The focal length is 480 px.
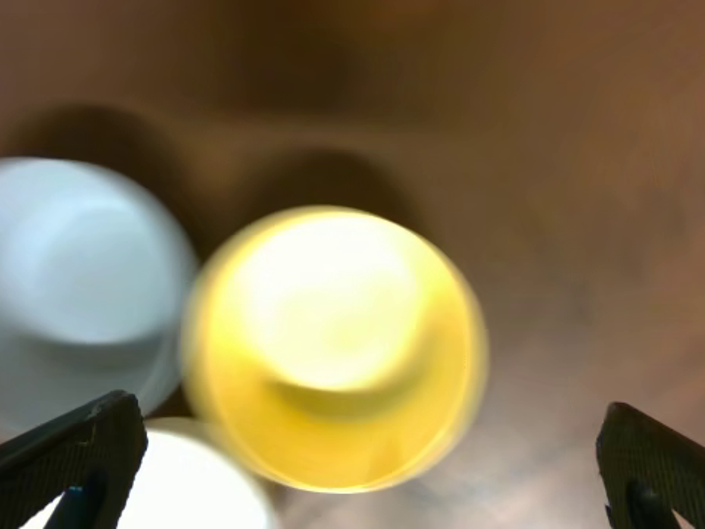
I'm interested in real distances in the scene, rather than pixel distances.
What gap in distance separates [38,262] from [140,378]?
77 mm

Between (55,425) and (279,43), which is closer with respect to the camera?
(55,425)

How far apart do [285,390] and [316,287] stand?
0.055 meters

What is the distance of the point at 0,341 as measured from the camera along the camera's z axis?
24.4 cm

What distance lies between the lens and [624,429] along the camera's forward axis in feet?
0.278

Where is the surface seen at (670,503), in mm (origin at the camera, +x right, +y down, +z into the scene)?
(50, 37, 73)

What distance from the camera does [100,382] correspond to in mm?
244

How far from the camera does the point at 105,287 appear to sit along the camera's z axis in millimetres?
240

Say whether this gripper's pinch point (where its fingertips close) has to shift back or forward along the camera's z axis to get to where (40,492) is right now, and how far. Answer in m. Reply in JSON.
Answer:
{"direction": "back", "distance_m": 0.024}

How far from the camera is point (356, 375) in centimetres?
24.1

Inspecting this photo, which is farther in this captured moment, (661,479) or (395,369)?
(395,369)

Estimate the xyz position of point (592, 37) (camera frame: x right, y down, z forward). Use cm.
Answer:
(11.7, -11.0, 22.6)

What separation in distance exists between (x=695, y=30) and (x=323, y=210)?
20.1cm

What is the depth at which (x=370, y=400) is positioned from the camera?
0.241 meters

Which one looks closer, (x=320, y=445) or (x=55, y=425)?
(x=55, y=425)

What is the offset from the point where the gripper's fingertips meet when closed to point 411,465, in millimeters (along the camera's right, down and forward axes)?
(26, 61, 130)

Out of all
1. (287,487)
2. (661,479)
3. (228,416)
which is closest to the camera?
(661,479)

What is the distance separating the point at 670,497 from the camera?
0.238ft

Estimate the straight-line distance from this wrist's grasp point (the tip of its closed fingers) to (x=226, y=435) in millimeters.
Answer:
145

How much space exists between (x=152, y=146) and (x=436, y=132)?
0.458 feet

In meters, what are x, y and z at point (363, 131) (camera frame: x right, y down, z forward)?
(0.006, -0.065, 0.232)

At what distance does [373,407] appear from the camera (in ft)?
0.790

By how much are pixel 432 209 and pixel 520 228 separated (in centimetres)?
4.5

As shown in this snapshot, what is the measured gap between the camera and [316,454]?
23.2 centimetres

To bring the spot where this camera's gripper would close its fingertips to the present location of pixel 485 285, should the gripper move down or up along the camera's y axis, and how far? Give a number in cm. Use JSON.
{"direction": "up", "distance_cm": 2.4}

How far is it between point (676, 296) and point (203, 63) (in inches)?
10.26

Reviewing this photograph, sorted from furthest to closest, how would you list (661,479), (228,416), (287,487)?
(287,487)
(228,416)
(661,479)
